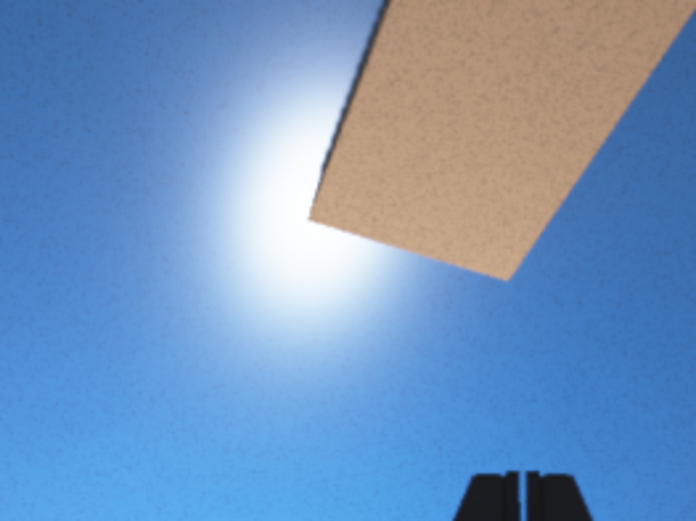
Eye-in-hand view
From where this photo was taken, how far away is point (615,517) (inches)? 24.3 in
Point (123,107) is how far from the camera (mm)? 376 mm
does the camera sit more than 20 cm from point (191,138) Yes
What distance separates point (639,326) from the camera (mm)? 439 mm
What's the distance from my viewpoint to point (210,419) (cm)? 57.3 cm
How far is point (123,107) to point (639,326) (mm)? 295 mm
